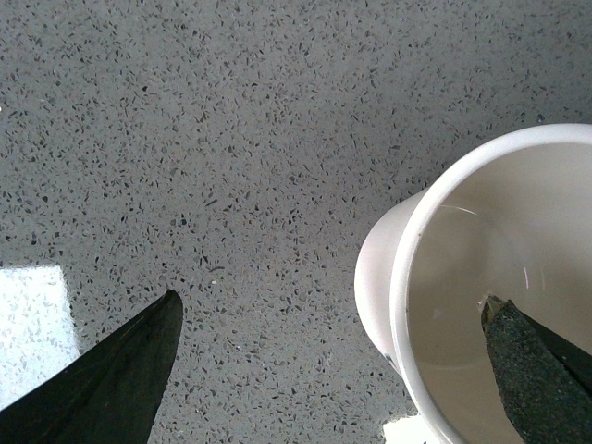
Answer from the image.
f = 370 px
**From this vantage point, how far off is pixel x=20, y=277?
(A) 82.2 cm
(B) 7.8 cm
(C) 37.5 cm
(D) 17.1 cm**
D

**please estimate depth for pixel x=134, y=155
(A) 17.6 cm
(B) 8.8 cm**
A

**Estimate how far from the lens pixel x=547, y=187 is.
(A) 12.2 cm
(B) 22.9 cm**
A

